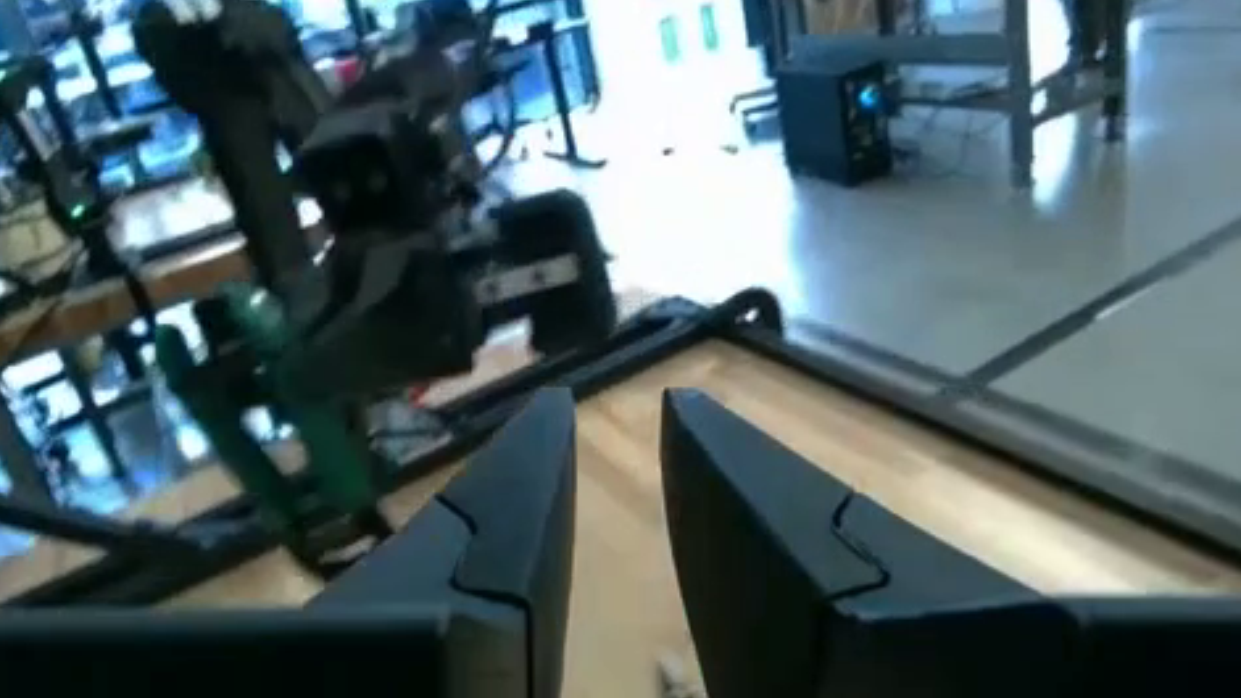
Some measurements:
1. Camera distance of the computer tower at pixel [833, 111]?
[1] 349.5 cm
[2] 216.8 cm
1
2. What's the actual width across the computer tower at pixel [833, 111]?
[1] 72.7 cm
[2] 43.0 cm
2
